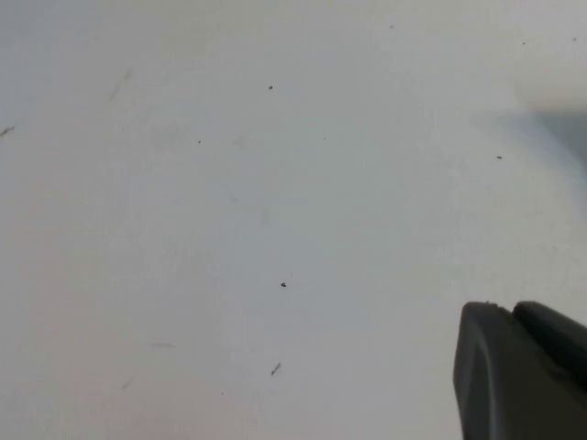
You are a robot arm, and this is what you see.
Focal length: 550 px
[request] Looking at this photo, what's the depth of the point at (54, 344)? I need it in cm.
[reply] 25.9 centimeters, roughly.
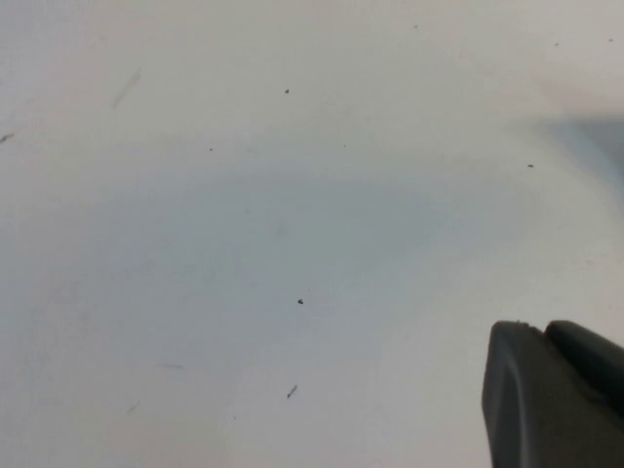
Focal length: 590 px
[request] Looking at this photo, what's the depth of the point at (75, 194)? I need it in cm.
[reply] 34.8 centimeters, roughly.
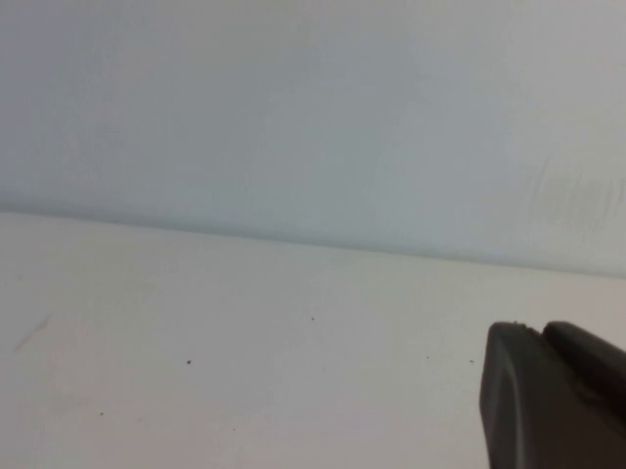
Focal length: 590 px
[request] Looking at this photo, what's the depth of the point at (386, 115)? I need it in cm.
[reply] 63.7 centimeters, roughly.
